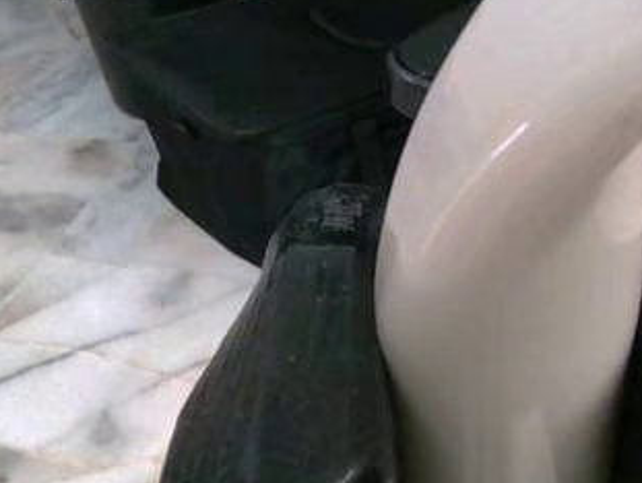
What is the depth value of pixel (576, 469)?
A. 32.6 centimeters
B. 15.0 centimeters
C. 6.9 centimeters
C.
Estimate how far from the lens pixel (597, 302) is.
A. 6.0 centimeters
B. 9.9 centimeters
A.
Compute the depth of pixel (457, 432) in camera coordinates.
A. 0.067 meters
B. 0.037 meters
A.
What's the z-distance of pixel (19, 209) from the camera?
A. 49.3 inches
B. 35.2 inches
A.
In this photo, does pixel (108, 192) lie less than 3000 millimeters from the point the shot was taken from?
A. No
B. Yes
B.
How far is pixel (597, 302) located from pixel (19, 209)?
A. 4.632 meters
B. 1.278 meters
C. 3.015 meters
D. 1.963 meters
B.
